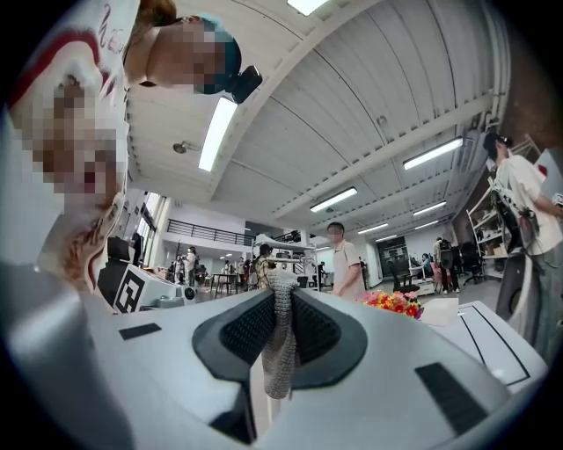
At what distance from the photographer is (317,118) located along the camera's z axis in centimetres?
153.4

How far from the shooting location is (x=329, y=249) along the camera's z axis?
452.3 cm

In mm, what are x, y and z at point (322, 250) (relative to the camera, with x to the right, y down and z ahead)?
(1415, 960, 4738)

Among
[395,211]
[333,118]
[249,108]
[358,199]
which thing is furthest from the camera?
[395,211]

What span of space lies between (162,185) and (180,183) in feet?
1.60

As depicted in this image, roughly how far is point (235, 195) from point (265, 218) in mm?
1256

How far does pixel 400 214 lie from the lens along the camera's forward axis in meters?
4.30

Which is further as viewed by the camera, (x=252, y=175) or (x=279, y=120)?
(x=252, y=175)

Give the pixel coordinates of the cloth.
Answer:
(280, 338)

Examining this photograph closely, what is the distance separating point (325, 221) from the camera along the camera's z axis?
483.7 cm

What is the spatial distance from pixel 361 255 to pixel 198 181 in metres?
5.79

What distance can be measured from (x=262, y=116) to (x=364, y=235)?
5.06m

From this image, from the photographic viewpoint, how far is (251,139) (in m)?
1.85

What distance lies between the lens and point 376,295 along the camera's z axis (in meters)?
0.32

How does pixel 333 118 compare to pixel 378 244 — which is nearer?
pixel 333 118

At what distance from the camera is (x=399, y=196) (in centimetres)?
306.2

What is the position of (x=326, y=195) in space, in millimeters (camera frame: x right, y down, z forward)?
(1148, -766, 3426)

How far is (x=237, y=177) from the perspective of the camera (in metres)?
2.67
